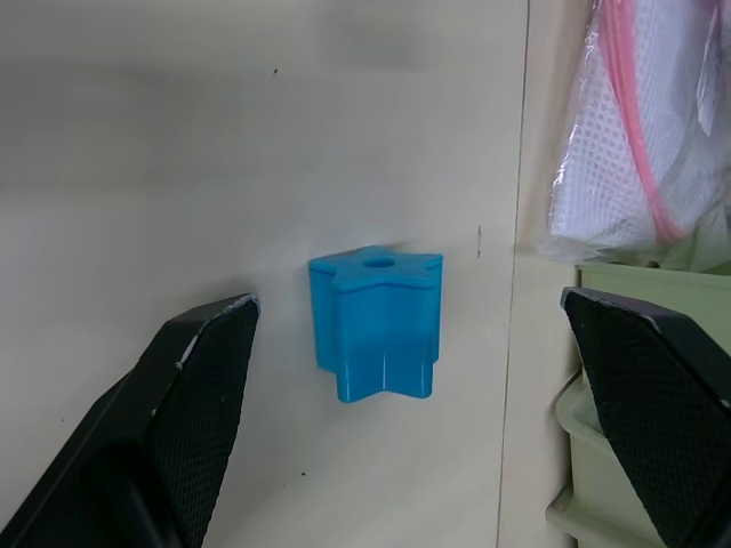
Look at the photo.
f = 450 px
camera proximity point (492, 169) vs the small blue star-shaped plastic block at (379, 321): small blue star-shaped plastic block at (379, 321)
